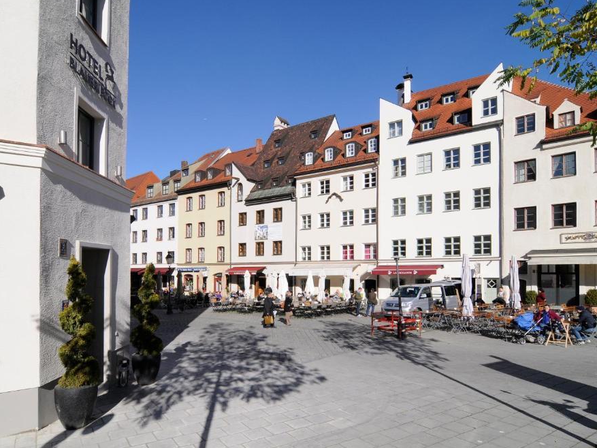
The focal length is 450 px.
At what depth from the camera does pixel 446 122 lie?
1327 inches

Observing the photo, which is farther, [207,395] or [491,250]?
[491,250]

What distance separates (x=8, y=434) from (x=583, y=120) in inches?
1239

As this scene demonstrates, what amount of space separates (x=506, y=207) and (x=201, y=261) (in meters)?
31.3

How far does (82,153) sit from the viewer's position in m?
9.80

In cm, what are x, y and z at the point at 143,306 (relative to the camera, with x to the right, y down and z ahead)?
(-362, 191, 1026)

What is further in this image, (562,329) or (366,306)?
(366,306)

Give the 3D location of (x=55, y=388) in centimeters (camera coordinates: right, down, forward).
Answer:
(-402, 272, 722)

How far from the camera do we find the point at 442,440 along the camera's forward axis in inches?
275

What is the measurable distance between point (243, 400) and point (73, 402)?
3.25 meters

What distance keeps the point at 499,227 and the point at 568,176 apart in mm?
4884

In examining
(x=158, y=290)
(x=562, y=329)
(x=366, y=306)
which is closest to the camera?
(x=562, y=329)

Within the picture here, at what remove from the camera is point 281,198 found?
42028 millimetres

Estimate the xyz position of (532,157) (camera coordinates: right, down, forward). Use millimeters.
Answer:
(14731, -4180, 28651)

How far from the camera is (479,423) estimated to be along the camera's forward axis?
25.6 ft

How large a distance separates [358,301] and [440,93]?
21199 millimetres

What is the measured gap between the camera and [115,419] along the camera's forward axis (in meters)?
7.85

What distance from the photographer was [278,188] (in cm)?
4283

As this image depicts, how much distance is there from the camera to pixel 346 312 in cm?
2882

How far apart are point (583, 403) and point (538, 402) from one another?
829 millimetres

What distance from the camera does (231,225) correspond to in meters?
46.0

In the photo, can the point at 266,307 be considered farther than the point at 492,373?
Yes

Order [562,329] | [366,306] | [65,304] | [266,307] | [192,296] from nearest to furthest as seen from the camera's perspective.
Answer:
[65,304] < [562,329] < [266,307] < [366,306] < [192,296]
